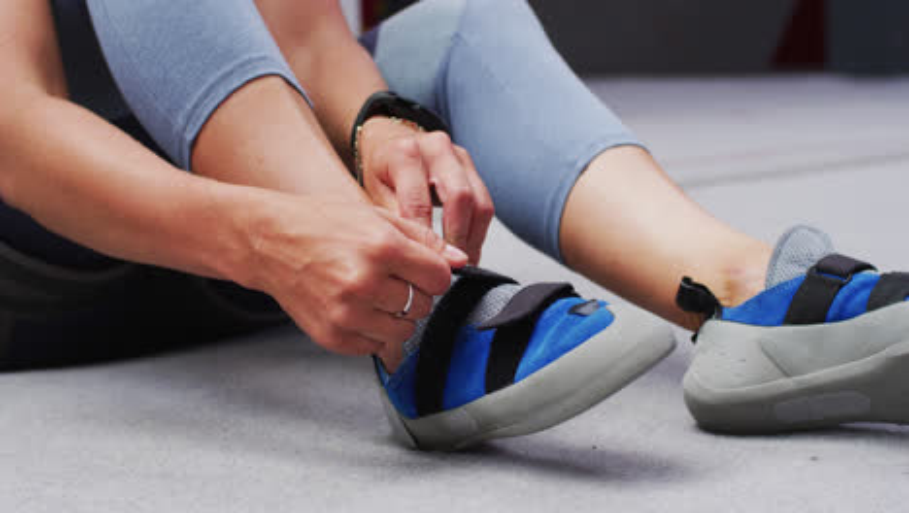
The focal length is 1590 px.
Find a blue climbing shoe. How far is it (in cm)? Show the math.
Position in the image: (511, 362)
Endpoints: (383, 393), (663, 323)
Size in pixels = sqrt((663 - 383)^2 + (393 - 323)^2) = 289 px
Real size ≈ 21.0 cm
Depth = focal length * real size / size in pixels = 1590 * 21.0 / 289 = 115.5 cm
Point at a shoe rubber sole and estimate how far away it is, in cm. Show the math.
Position in the image: (546, 387)
Endpoints: (403, 442), (671, 333)
Size in pixels = sqrt((671 - 403)^2 + (442 - 333)^2) = 289 px
Real size ≈ 20.4 cm
Depth = focal length * real size / size in pixels = 1590 * 20.4 / 289 = 112.2 cm
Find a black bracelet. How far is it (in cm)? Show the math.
Position in the image: (393, 111)
Endpoints: (350, 135), (424, 107)
Size in pixels = sqrt((424 - 350)^2 + (135 - 107)^2) = 79 px
Real size ≈ 6.8 cm
Depth = focal length * real size / size in pixels = 1590 * 6.8 / 79 = 136.9 cm
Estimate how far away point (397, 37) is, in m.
1.550
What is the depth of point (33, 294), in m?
1.419
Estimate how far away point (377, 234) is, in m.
1.072
